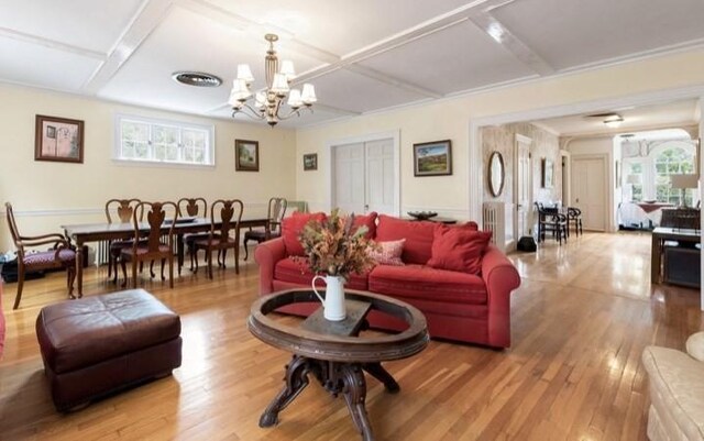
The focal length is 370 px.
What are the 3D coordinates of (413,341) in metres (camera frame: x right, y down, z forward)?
(0.28, 0.56, 1.70)

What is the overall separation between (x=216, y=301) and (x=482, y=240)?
2.66 meters

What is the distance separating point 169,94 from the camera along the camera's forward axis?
522cm

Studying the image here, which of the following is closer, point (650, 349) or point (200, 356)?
point (650, 349)

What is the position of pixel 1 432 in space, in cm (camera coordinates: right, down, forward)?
(-166, 100, 174)

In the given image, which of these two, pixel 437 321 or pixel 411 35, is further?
pixel 411 35

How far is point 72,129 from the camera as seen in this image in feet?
17.3

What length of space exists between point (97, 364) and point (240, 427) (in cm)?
88

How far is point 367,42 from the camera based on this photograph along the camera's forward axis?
11.7 ft

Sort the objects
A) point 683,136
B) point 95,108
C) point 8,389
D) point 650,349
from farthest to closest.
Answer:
point 683,136, point 95,108, point 8,389, point 650,349

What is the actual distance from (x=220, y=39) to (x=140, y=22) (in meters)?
0.64

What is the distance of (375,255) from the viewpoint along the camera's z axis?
3322 mm

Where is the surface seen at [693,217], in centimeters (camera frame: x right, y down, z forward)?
(430, -4, 464)

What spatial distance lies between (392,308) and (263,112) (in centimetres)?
274

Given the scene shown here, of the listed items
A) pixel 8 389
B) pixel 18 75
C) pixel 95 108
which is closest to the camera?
pixel 8 389

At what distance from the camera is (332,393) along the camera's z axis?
185 cm

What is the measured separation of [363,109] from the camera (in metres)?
6.36

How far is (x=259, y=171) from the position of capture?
24.8 ft

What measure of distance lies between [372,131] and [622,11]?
4.09 metres

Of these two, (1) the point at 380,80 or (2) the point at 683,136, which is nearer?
(1) the point at 380,80

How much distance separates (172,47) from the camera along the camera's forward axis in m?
3.58

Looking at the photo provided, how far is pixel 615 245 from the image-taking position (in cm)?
747

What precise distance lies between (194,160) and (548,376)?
6373mm
